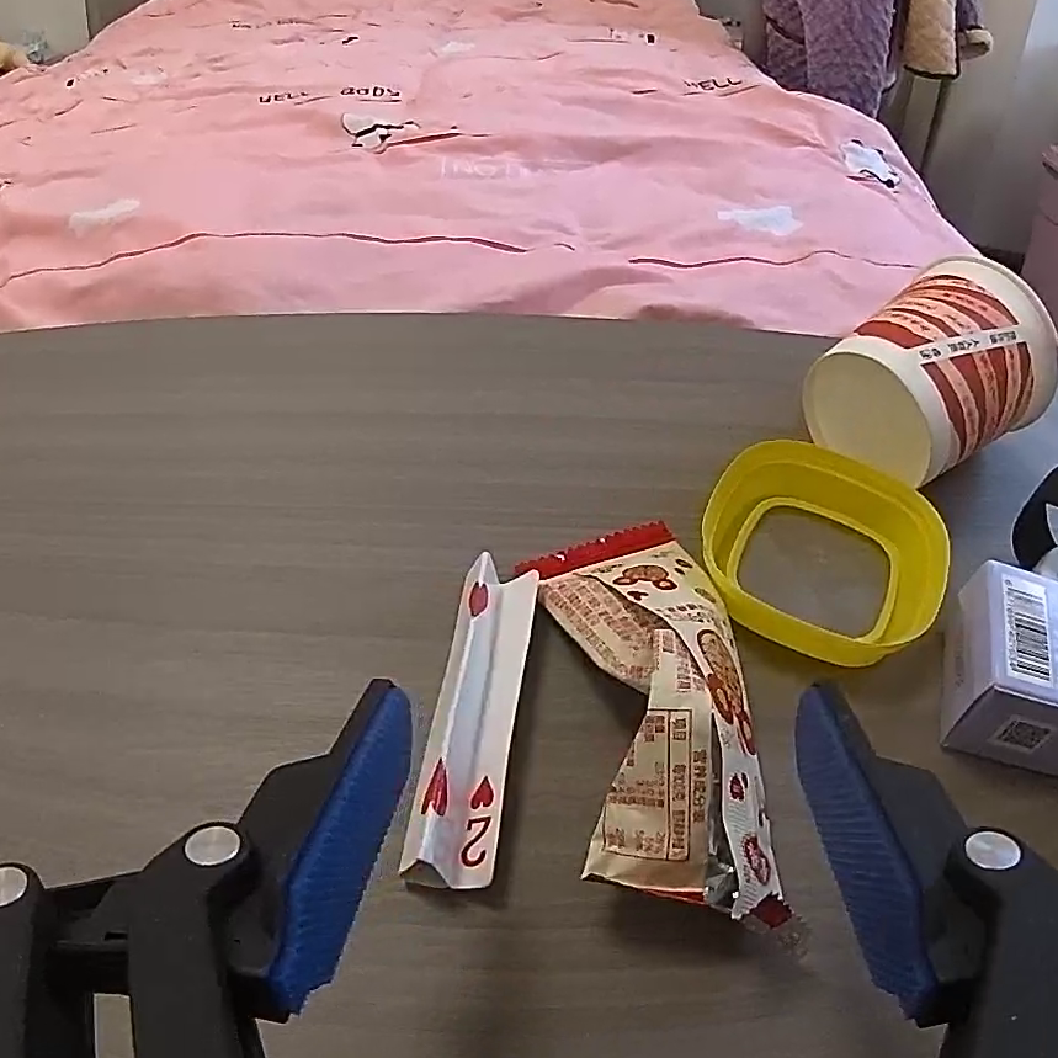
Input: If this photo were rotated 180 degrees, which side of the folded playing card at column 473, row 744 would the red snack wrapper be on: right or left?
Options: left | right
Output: left
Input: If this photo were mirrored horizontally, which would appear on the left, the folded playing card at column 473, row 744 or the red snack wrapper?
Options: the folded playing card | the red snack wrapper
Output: the red snack wrapper
